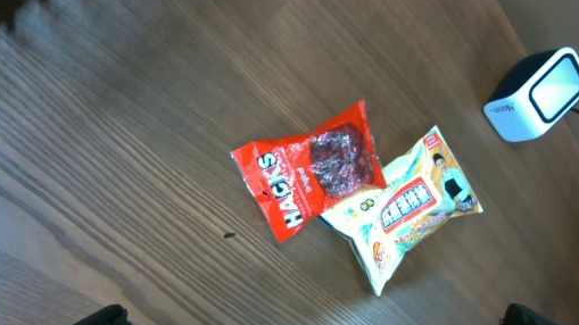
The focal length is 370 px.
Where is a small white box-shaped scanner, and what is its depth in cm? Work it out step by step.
Position in the image: (545, 84)
Edges: (514, 68), (560, 117)
Size in the image = sqrt((560 - 514)**2 + (117 - 68)**2) = 67 px
True size ~ 10.1 cm
Depth = focal length * true size / size in the image = 370 * 10.1 / 67 = 55.8 cm
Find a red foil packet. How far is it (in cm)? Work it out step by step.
Position in the image: (305, 169)
Edges: (254, 198), (372, 137)
Size in the image = sqrt((372 - 254)**2 + (198 - 137)**2) = 133 px
True size ~ 15.6 cm
Depth = focal length * true size / size in the image = 370 * 15.6 / 133 = 43.4 cm
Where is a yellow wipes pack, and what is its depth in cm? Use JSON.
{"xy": [386, 217], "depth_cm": 46.9}
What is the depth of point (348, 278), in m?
0.486
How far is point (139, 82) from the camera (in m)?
0.358
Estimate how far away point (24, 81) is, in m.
0.319
